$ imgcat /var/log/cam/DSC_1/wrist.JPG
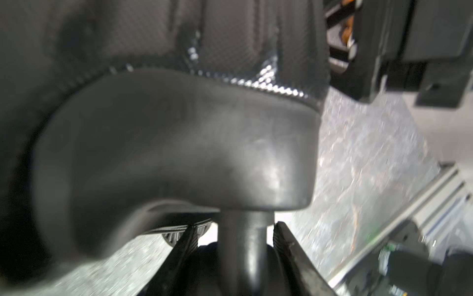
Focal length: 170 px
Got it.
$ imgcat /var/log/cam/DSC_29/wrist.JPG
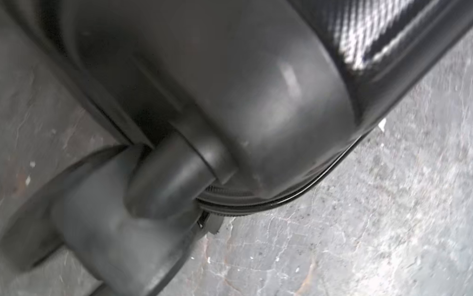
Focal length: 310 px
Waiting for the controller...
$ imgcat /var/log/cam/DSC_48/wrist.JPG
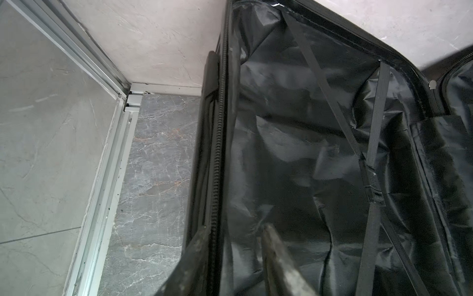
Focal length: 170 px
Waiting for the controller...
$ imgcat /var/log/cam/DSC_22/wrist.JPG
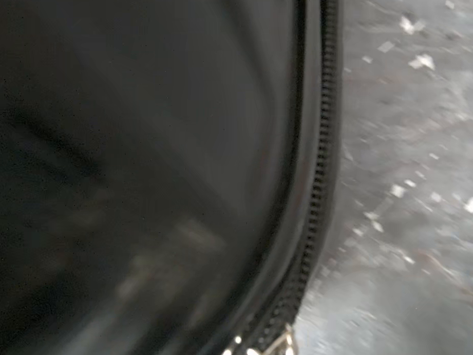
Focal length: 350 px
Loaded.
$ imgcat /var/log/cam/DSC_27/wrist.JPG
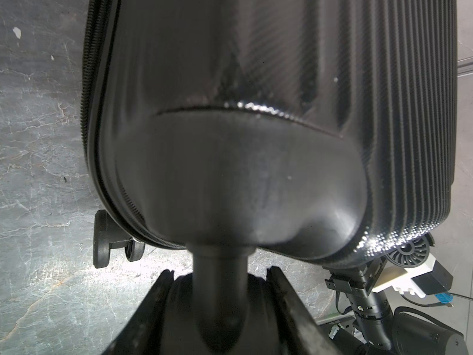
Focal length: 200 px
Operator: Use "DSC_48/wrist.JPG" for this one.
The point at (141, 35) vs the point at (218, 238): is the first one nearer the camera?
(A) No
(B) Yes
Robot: A
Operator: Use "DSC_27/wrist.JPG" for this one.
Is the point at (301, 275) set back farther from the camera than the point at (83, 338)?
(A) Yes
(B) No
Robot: A
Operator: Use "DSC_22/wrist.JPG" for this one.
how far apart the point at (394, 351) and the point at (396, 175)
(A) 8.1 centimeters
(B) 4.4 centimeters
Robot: A
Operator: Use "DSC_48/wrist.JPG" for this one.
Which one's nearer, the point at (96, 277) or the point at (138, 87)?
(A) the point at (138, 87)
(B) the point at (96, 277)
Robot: B
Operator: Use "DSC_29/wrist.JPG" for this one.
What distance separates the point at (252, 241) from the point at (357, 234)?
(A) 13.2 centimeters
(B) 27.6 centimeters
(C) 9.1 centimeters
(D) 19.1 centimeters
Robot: C
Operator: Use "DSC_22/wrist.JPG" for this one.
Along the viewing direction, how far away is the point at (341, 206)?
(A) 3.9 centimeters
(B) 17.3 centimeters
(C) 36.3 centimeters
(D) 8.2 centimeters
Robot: B
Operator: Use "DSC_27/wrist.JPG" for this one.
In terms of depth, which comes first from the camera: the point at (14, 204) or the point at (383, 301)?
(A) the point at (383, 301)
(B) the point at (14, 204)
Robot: B
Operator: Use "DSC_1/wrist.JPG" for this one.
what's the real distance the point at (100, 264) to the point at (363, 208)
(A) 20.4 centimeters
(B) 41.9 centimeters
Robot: B
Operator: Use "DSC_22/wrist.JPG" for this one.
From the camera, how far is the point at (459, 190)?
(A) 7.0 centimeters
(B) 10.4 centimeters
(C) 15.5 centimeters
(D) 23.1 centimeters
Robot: C
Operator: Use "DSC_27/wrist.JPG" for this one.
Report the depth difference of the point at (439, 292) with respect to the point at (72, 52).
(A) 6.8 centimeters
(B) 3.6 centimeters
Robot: A
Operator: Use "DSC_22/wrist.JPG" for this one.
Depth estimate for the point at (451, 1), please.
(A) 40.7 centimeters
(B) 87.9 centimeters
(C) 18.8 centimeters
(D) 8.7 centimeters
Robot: C
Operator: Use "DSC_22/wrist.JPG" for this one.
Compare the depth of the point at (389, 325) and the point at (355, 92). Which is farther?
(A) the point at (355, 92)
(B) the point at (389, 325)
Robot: A
